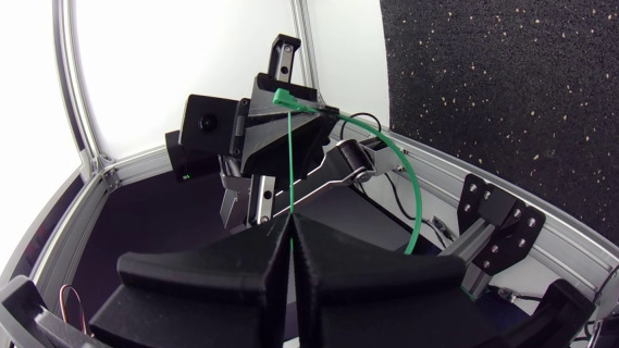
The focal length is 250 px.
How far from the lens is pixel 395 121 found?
0.499 m

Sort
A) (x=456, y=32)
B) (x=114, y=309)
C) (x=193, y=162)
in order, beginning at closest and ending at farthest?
(x=114, y=309) → (x=193, y=162) → (x=456, y=32)

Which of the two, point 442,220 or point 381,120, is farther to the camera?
point 381,120

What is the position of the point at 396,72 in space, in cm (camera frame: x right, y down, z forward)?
(17.6, -19.8, 44.1)

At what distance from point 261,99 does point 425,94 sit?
35.9 centimetres

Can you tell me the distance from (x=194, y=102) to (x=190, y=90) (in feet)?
1.895

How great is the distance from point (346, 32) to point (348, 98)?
0.185m

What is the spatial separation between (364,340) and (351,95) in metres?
0.659

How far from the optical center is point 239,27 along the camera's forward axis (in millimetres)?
638

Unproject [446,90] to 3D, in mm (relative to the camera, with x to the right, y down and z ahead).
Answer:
(232, -134, 353)

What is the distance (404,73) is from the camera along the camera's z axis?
1.394ft

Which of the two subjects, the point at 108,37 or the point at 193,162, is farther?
the point at 108,37

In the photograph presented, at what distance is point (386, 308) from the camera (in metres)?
0.041

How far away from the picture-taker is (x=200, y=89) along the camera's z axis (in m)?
0.668

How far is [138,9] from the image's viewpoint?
1.547ft

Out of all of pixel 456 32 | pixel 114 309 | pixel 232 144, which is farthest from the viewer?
pixel 456 32

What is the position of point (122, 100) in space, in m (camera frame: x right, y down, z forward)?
(-0.561, -0.211, 0.563)

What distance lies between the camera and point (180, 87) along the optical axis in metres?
0.635

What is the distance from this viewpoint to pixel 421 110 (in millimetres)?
422

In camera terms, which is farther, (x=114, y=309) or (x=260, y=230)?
(x=260, y=230)

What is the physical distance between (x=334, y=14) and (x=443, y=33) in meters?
0.354

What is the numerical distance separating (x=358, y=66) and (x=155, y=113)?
1.977 ft

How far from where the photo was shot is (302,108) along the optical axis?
110 millimetres
